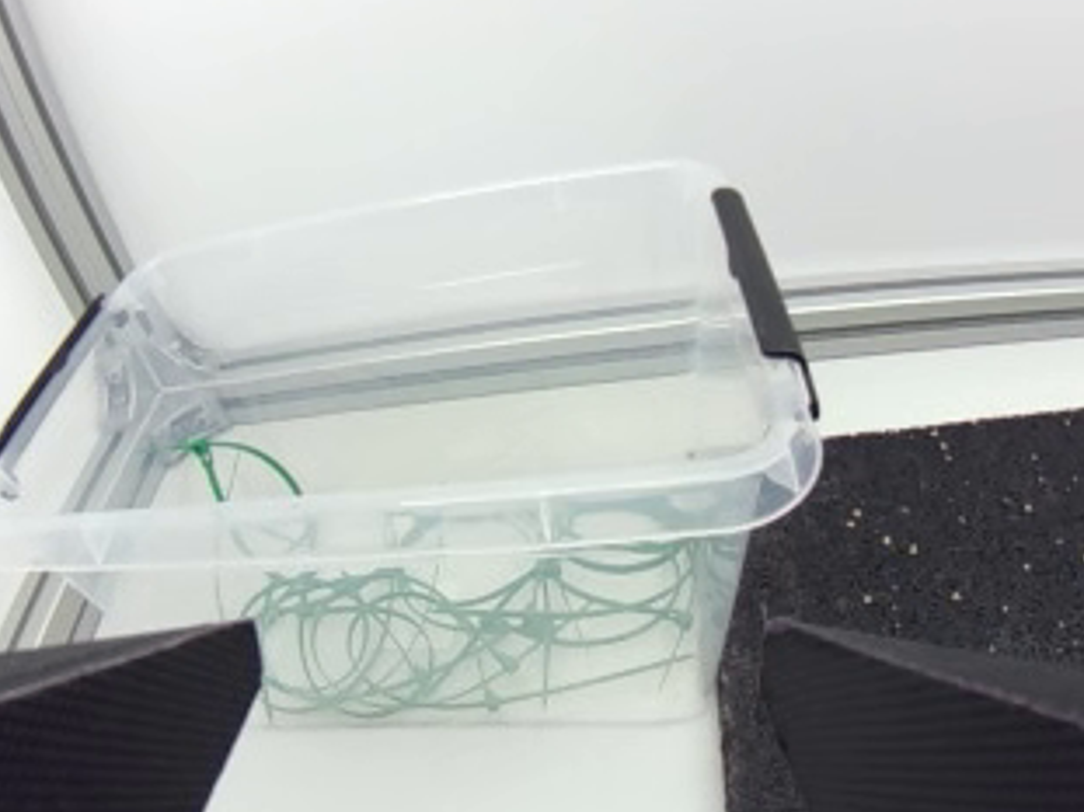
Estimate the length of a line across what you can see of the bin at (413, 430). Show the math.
Real size ≈ 22.6 cm
Edge pixels: (368, 210), (436, 718)
Size in the image = √((436 − 368)² + (718 − 210)²) = 513 px
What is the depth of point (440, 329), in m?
0.50
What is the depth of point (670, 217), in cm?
32.2
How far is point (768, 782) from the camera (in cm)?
27.8
